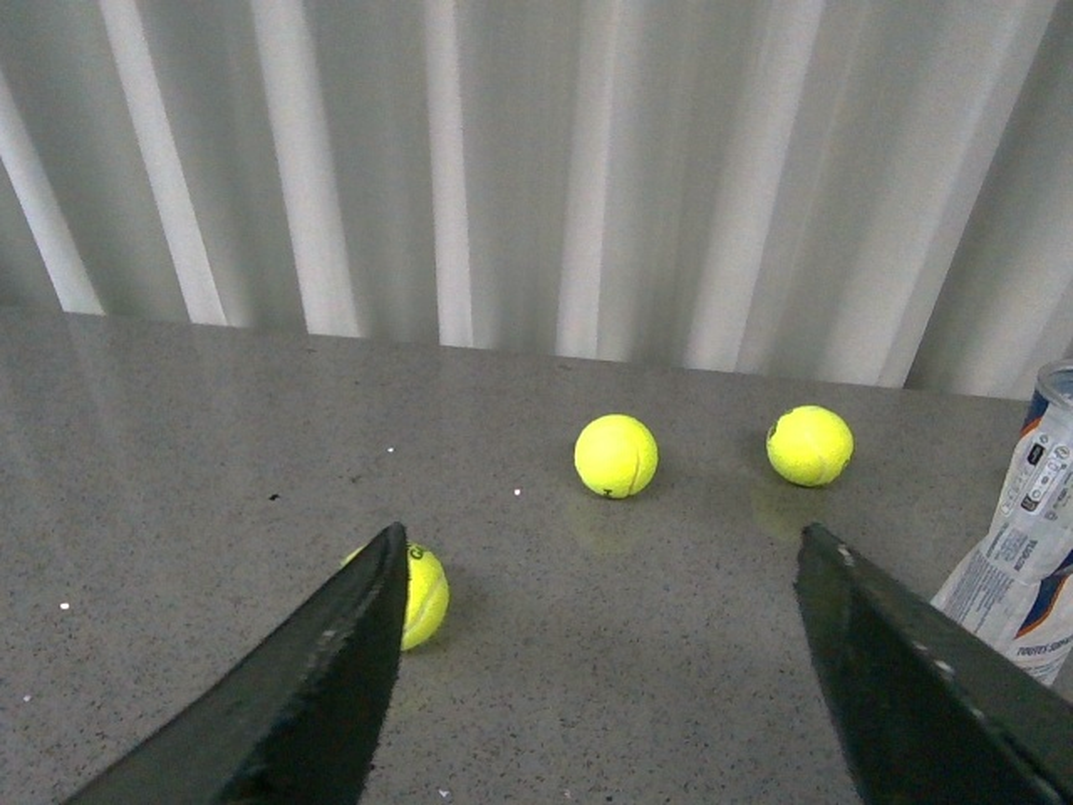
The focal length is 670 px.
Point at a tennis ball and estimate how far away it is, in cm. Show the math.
Position in the image: (616, 453)
Edges: (616, 415), (616, 497)
Apparent span = 497 - 415 = 82 px
Real span ~ 6.5 cm
Distance from the camera = focal length * real span / apparent span = 670 * 6.5 / 82 = 53.1 cm
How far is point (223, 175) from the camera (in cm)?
70.2
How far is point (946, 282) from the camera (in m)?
0.704
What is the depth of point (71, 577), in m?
0.448
